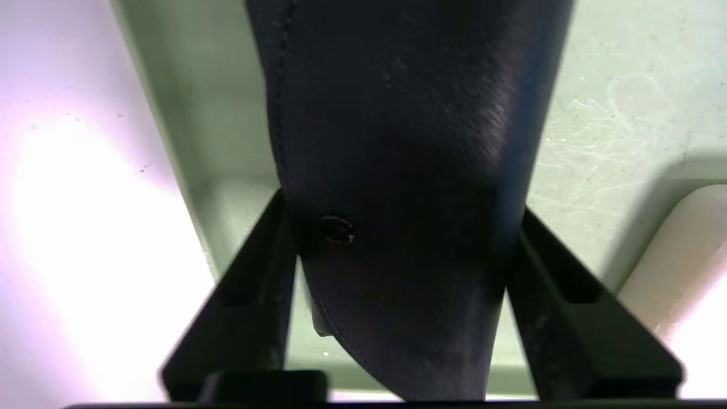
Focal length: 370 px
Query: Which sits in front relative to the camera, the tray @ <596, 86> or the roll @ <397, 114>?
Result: The roll sits closer.
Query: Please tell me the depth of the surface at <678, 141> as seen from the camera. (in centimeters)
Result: Roughly 11.3 centimeters.
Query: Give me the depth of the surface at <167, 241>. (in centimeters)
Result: Depth: 14.9 centimeters.
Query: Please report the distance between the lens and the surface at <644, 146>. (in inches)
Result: Estimated at 4.5 inches.
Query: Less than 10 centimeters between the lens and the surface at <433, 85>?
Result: yes
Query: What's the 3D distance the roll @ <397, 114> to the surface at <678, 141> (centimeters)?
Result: It's about 9.5 centimeters.
